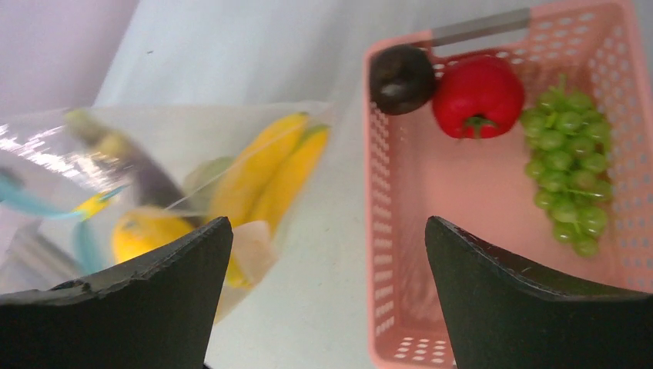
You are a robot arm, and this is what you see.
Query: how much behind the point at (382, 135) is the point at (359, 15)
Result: Looks like 99 mm.
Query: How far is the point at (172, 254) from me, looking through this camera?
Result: It's about 98 mm away.
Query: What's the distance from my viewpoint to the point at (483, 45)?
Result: Around 300 mm.
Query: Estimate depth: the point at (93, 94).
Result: It's about 629 mm away.
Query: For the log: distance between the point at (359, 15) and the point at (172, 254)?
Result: Somewhere around 421 mm.
